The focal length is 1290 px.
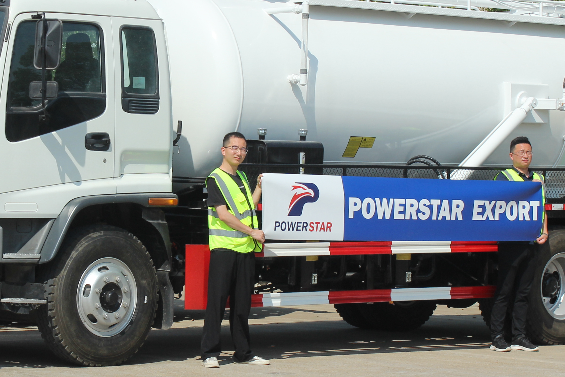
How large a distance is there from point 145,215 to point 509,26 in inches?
188

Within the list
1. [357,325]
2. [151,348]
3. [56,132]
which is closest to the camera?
[56,132]

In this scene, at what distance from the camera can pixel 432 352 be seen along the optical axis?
12.3 meters

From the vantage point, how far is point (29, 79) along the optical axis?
32.2 feet

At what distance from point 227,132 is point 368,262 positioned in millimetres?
1992

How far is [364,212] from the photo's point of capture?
453 inches

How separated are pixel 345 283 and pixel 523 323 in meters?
1.85

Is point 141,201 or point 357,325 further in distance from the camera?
point 357,325

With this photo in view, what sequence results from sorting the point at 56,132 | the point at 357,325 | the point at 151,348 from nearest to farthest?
the point at 56,132, the point at 151,348, the point at 357,325

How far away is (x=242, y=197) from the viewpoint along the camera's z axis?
10.3m

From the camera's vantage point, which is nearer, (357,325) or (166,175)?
(166,175)

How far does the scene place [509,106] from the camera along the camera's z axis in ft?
42.4

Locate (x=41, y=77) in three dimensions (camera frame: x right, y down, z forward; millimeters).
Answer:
(-1858, -858, 9818)

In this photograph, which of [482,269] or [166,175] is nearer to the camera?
[166,175]

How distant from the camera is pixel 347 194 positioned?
11.3 metres

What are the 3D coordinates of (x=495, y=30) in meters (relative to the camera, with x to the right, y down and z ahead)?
(2.14, -1.59, 13.18)

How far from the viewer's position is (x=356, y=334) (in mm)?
13850

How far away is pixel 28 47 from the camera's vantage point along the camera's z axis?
32.3 feet

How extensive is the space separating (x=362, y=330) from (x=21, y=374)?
5.24m

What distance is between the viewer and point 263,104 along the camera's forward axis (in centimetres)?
1106

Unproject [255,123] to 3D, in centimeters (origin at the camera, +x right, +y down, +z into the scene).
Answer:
(-24, -56, 1111)

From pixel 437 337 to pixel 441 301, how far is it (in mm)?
1185

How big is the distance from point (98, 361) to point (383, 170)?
350cm
